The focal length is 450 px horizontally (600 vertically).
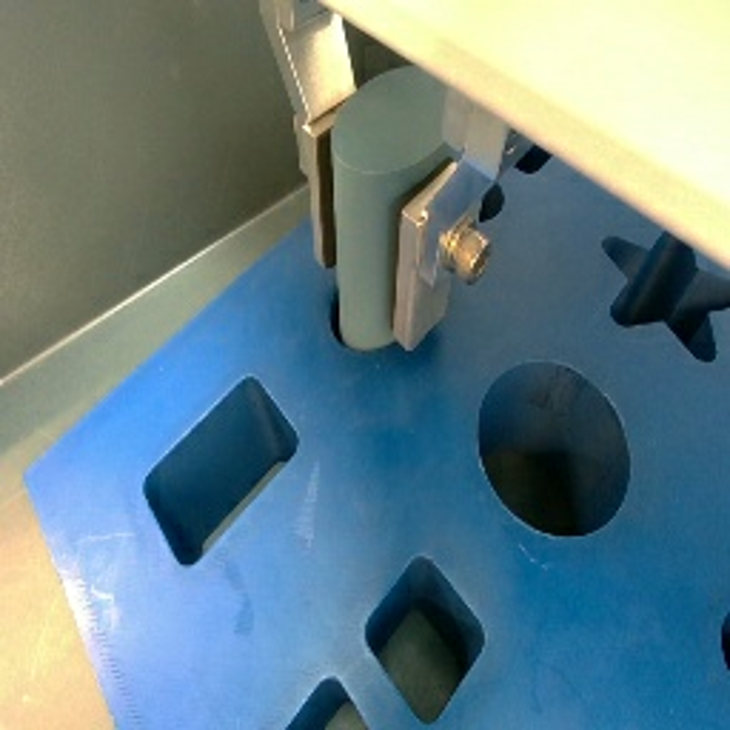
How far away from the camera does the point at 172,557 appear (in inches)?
4.88

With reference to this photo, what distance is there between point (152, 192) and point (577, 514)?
0.220 meters

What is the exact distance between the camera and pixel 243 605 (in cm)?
11.6

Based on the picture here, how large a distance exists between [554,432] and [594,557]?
0.162 feet

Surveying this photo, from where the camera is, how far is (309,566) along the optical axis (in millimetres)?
119

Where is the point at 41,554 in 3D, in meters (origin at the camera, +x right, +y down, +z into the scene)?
(-0.126, 0.057, 0.176)

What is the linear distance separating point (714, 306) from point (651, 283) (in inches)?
0.75

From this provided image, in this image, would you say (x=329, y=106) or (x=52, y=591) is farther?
(x=52, y=591)

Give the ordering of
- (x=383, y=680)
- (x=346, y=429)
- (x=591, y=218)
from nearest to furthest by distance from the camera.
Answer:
(x=383, y=680)
(x=346, y=429)
(x=591, y=218)

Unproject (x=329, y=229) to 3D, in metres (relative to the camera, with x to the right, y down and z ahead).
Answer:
(-0.009, -0.032, 0.139)

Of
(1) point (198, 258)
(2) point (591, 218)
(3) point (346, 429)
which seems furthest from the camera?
(1) point (198, 258)

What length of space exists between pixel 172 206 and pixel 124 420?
11.4cm

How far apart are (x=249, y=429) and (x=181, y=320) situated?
9.3 centimetres

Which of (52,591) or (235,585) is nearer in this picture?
(235,585)

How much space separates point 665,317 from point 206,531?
0.547 ft

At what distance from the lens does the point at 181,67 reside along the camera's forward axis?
20.8 centimetres

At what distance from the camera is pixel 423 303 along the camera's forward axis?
0.424ft

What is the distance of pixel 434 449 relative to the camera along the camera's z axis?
0.131 m

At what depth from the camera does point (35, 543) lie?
17.9 centimetres

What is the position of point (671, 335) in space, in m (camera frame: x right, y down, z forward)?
(0.101, -0.007, 0.141)

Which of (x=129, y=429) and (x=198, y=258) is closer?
(x=129, y=429)

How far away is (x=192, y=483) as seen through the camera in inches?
5.80

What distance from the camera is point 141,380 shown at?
0.491ft
